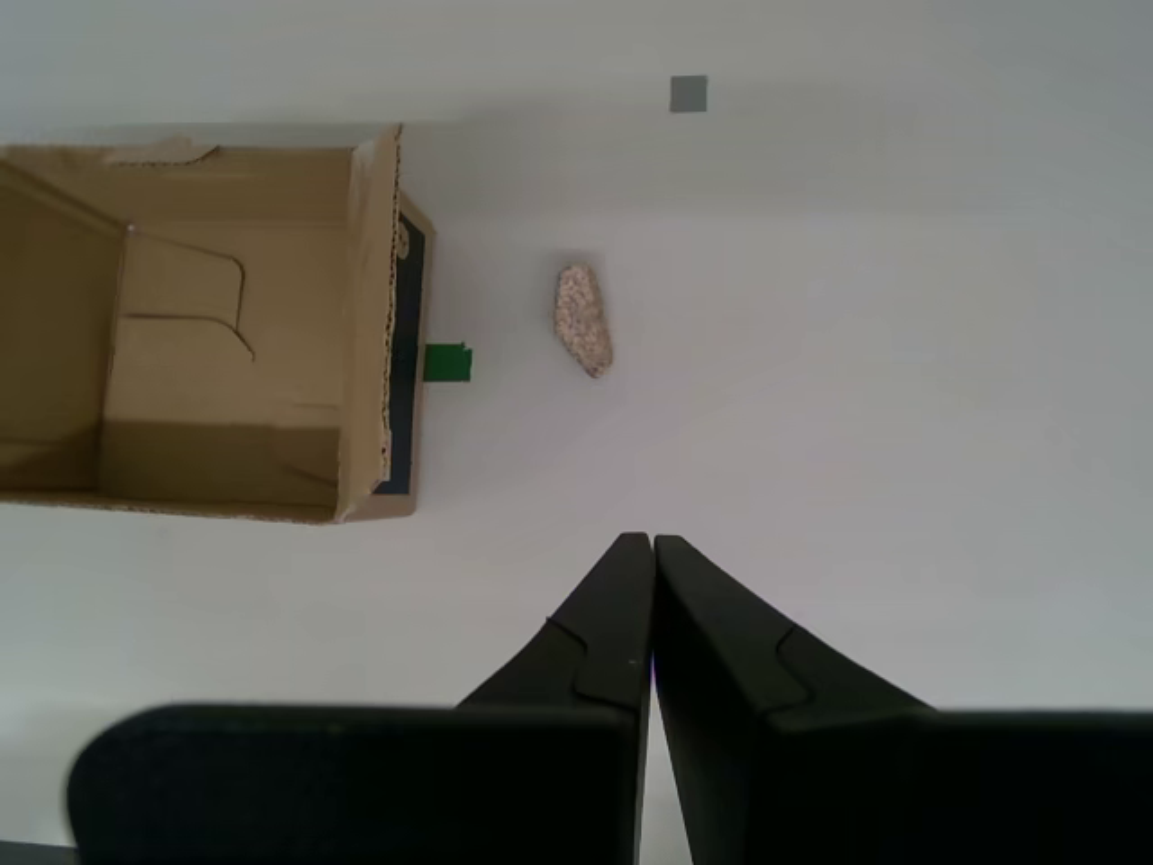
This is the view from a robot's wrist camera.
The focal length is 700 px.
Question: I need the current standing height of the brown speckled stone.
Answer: approximately 27 mm

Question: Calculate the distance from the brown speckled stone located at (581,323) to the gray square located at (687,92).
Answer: approximately 170 mm

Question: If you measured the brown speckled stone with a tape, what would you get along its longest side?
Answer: approximately 66 mm

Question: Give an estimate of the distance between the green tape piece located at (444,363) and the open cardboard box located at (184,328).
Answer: approximately 183 mm

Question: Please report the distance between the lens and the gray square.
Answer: approximately 447 mm

